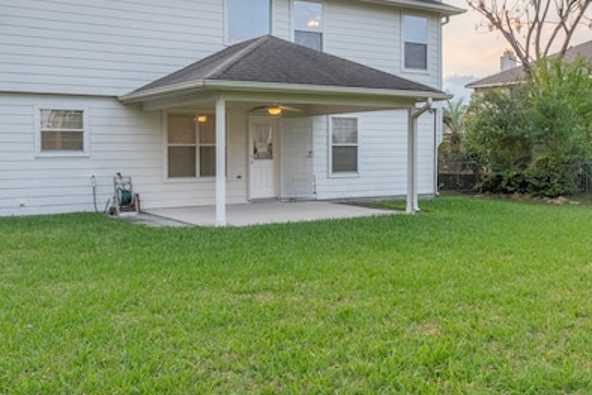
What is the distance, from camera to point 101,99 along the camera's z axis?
12269mm

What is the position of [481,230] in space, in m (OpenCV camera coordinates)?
(2.85, 0.51, 9.51)

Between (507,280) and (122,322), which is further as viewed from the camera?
(507,280)

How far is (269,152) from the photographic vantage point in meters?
14.5

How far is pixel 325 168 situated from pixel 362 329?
10.7 meters

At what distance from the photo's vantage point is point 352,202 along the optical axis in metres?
14.7

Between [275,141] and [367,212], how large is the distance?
338 centimetres

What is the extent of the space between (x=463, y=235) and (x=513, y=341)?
4886mm

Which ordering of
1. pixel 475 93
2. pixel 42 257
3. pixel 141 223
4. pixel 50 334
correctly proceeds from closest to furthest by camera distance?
pixel 50 334 → pixel 42 257 → pixel 141 223 → pixel 475 93

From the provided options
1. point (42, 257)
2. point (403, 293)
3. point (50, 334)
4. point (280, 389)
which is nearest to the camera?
point (280, 389)

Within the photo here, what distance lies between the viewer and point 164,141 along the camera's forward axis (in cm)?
1294

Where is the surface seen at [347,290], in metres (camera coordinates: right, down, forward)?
(0.48, 0.86, 5.75)

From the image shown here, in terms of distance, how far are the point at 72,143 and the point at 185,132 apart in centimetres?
230

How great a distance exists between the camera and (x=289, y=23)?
558 inches

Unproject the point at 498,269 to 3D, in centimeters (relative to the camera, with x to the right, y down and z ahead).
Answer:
(215, 77, 657)

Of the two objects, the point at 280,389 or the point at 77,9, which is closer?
the point at 280,389

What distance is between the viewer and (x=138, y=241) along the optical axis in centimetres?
860

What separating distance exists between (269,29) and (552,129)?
740 cm

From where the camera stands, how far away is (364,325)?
466cm

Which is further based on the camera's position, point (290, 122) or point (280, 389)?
point (290, 122)

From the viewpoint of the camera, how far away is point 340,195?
15.3m

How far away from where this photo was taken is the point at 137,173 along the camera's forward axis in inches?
500

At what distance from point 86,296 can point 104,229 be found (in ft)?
14.6
